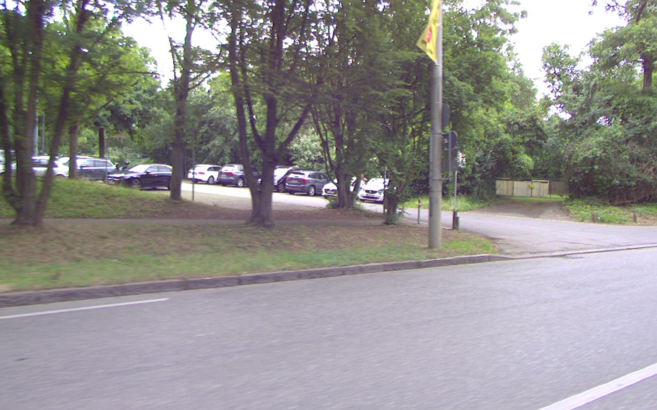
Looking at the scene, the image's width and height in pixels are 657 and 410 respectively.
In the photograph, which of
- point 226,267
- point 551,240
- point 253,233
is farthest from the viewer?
point 551,240

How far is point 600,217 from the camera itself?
2511 centimetres

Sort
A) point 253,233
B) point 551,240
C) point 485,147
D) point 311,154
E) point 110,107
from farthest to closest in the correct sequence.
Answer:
point 110,107
point 311,154
point 485,147
point 551,240
point 253,233

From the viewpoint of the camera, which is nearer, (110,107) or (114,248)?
(114,248)

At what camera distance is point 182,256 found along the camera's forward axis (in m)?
9.52

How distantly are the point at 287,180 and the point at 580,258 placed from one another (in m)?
22.6

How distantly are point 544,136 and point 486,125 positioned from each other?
10.5 ft

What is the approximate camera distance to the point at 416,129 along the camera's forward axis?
1701cm

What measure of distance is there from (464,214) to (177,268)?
58.7ft

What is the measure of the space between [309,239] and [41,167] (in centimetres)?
615

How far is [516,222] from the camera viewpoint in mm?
21455

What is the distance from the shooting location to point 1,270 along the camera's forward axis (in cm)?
754

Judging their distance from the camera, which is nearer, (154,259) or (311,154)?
(154,259)

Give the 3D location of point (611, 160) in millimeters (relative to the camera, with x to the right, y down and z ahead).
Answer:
(14736, -2297, 28164)

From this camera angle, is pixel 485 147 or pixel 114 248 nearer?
pixel 114 248

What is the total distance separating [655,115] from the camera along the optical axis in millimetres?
28004

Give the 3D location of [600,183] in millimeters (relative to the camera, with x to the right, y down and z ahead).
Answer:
(14225, -1129, 28180)

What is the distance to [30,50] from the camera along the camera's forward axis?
892 cm

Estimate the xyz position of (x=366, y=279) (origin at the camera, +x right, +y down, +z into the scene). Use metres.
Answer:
(0.61, 1.20, 8.63)

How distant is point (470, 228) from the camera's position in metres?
18.5

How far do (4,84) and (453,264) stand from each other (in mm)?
9327

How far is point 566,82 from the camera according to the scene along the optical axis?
101 ft

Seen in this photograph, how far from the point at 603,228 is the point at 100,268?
18879 mm
